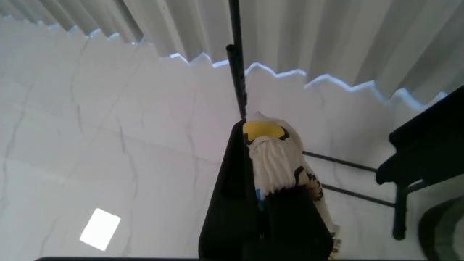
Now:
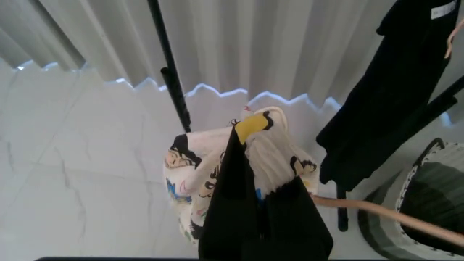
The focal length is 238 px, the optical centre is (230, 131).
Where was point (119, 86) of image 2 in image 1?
[174, 61]
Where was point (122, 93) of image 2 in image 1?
[176, 67]
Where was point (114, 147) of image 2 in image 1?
[166, 120]
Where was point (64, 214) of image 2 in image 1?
[120, 176]
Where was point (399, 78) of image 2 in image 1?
out of view
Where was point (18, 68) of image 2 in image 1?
[89, 35]
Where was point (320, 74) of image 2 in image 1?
[395, 61]
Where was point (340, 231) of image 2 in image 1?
[394, 239]
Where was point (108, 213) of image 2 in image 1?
[157, 181]
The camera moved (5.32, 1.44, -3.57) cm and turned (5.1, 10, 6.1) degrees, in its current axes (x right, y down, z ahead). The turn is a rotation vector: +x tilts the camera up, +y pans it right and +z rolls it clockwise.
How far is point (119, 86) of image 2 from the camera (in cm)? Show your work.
Match in image 1: (174, 61)
Lens distortion: small
With the camera's turn undone = (174, 61) rotated by (-5.1, -10, -6.1) degrees = (123, 89)
Shift in x = 123 - 119 = 4 px, too small to triangulate
Estimated depth ≈ 151.8 cm
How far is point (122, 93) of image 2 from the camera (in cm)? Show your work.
Match in image 1: (176, 67)
Lens distortion: small
With the camera's turn undone = (176, 67) rotated by (-5.1, -10, -6.1) degrees = (126, 95)
Shift in x = 126 - 122 = 4 px, too small to triangulate
Estimated depth ≈ 149.6 cm
